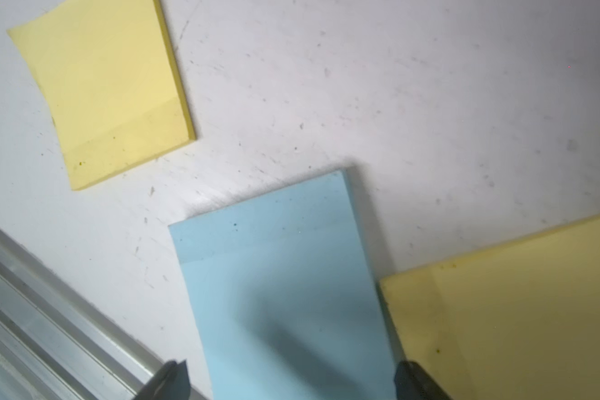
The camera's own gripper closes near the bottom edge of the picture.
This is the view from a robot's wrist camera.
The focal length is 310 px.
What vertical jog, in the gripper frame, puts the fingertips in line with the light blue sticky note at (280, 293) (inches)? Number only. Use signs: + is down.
-0.3

